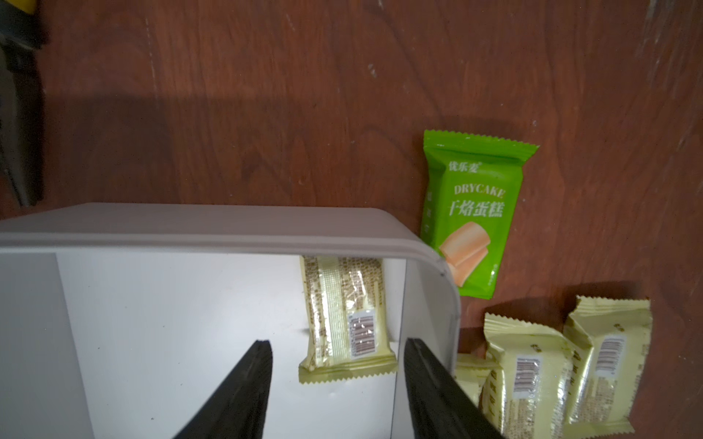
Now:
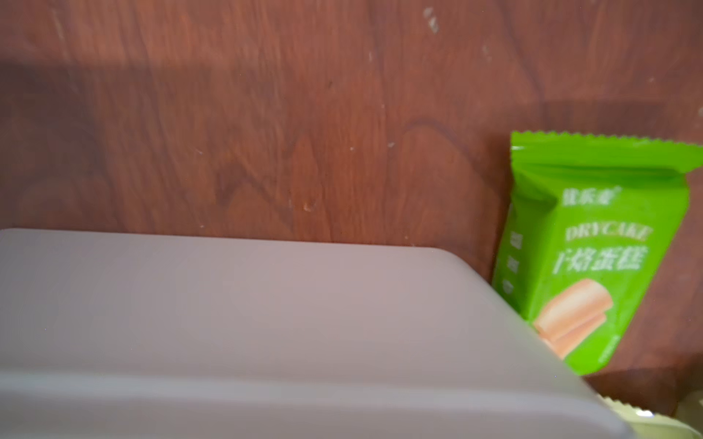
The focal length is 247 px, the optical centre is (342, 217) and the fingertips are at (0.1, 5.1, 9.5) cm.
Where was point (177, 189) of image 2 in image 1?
[216, 170]
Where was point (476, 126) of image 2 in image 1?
[404, 131]
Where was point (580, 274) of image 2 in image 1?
[466, 218]
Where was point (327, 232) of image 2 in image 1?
[314, 199]
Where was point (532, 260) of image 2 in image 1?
[436, 206]
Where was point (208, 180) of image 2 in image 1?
[237, 164]
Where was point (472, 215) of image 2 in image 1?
[405, 186]
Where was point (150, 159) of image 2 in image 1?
[200, 150]
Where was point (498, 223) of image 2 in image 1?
[421, 191]
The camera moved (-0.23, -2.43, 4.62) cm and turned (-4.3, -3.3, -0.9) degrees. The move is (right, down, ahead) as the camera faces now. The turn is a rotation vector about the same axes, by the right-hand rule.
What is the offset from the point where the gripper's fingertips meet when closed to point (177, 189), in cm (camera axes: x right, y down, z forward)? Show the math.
Same point in image 1: (216, 170)
Lens distortion: small
Without the rotation = (216, 170) rotated by (4.3, 3.3, 0.9) degrees = (232, 150)
Parallax in x = 232 - 177 = 55 px
Pixels from centre = 232 - 342 = -110 px
Depth = (focal length * move right - pixels from centre * move ahead) / parallax = (247 * (-0.23) - (-110) * 4.62) / 55 = (-56.81 - (-508.2)) / 55 = 451.39 / 55 = 8.2 cm
Right of the camera = (x - centre x) * depth / focal length = (177 - 342) * 8.2 / 247 = -5.5 cm
Down from the camera = (y - centre y) * depth / focal length = (189 - 217) * 8.2 / 247 = -0.9 cm
Offset = (right, down, depth) - fingertips = (-5.5, -0.9, 8.2) - (0.1, 5.1, 9.5) = (-5.6, -6.0, -1.3) cm
If I closed now, would that point be between the fingertips? no
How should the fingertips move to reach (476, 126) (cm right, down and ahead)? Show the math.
Same point in image 1: (404, 131)
Lens distortion: small
Without the rotation = (404, 131) rotated by (4.3, 3.3, 0.9) degrees = (423, 109)
Parallax in x = 423 - 476 = -53 px
Pixels from centre = 423 - 342 = 81 px
Depth = (focal length * move right - pixels from centre * move ahead) / parallax = (247 * (-0.23) - 81 * 4.62) / (-53) = (-56.81 - 374.22) / (-53) = -431.03 / (-53) = 8.1 cm
Right of the camera: about 4.5 cm
Down from the camera: about -2.8 cm
Offset = (right, down, depth) - fingertips = (4.5, -2.8, 8.1) - (0.1, 5.1, 9.5) = (4.4, -7.9, -1.4) cm
If I closed now, would that point be between the fingertips? no
